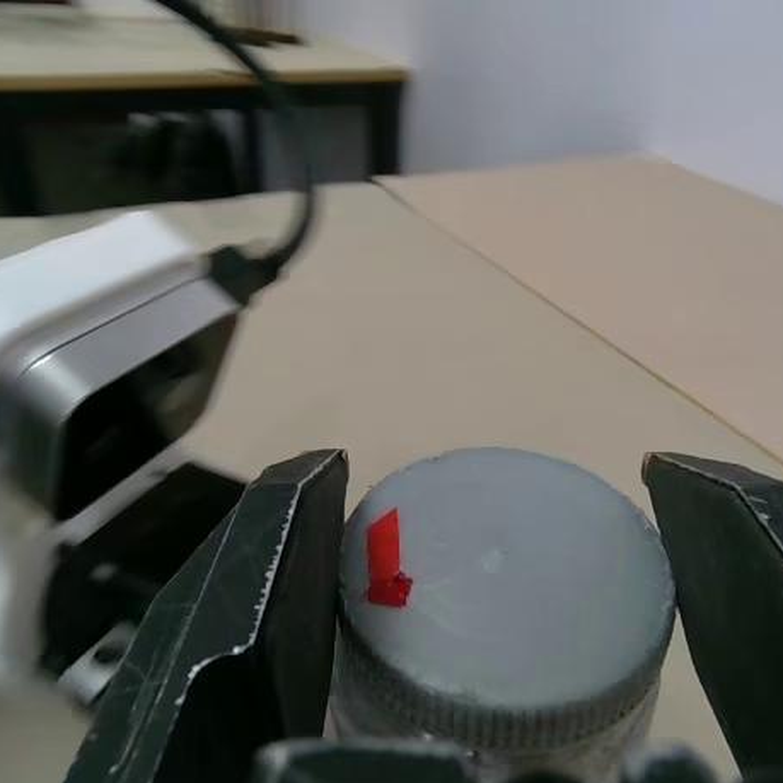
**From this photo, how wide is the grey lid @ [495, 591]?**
Around 41 millimeters, I'd say.

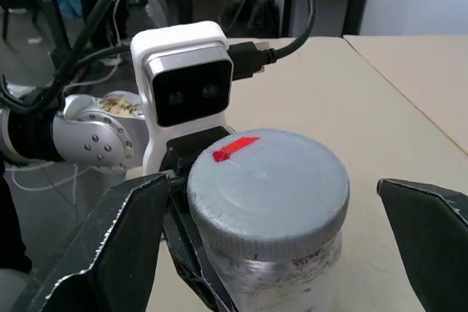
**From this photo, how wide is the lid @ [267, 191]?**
Around 49 millimeters, I'd say.

